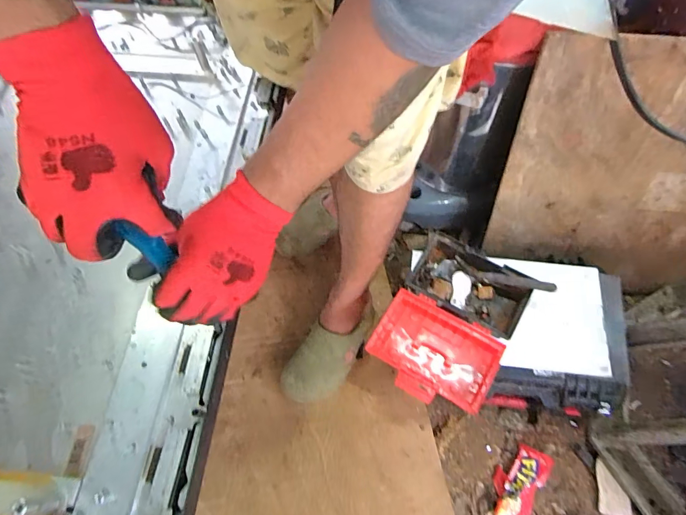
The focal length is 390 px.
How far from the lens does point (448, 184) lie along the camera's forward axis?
0.90m

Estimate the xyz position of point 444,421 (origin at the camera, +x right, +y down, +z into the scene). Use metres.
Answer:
(0.200, 0.322, 0.744)

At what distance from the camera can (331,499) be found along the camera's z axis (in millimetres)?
658

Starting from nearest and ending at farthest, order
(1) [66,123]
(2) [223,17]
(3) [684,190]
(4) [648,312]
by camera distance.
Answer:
(1) [66,123], (2) [223,17], (3) [684,190], (4) [648,312]

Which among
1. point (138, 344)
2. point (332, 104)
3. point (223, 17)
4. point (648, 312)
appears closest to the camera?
point (332, 104)

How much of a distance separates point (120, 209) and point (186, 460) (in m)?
0.28

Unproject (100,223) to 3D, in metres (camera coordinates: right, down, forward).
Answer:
(-0.165, -0.023, 0.280)

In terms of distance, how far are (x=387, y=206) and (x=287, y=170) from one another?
0.801 feet

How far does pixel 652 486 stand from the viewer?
65.1 cm

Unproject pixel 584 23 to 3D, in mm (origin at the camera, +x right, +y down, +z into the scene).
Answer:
(335, -323, 542)

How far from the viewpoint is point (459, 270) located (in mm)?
717

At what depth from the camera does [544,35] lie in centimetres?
56.3

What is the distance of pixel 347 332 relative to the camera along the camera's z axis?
764 mm

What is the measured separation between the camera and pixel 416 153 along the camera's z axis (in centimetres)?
52.6

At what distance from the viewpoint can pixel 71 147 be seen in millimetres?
264

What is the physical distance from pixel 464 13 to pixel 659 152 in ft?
2.04

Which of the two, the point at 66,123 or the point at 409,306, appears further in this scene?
the point at 409,306

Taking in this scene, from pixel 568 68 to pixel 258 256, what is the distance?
0.54 meters

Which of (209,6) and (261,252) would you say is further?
(209,6)

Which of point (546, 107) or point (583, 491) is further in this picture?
point (583, 491)

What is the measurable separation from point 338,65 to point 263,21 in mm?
294

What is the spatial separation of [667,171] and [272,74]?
2.244 ft

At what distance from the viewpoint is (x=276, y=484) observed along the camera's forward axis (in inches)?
26.65
